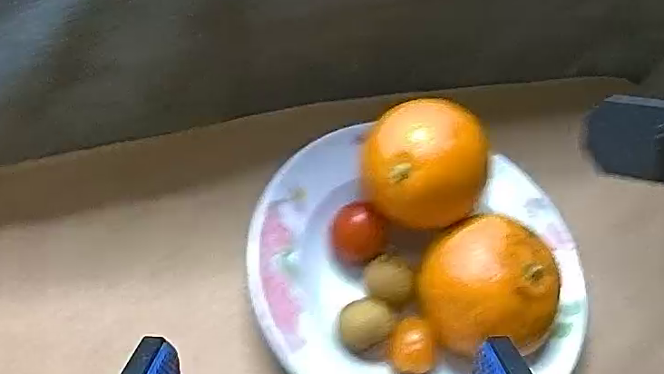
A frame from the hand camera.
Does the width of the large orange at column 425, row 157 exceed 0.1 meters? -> No.
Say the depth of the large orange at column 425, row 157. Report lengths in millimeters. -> 243
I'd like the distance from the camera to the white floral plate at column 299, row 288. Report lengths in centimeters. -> 25.8
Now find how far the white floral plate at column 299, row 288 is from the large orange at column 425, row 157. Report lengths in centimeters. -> 8.4
